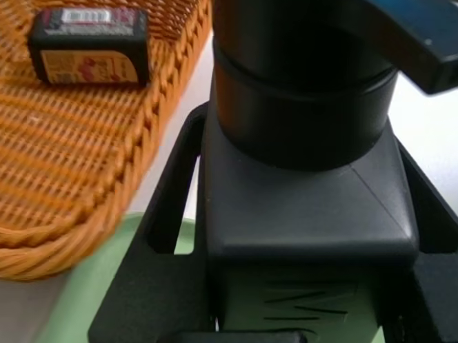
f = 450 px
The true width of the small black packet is 5 cm.
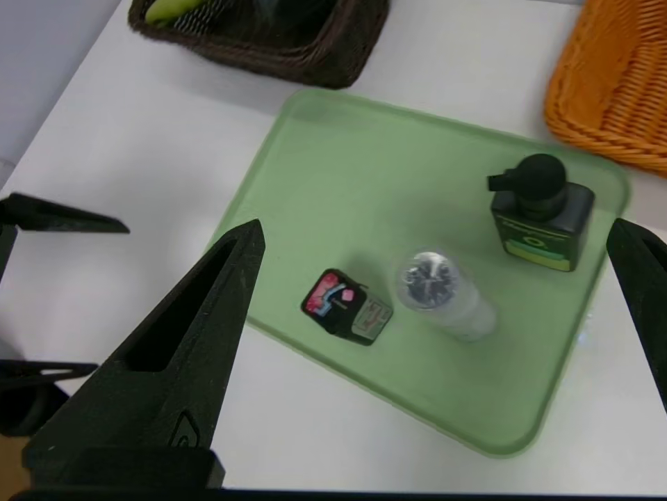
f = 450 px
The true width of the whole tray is 27 cm.
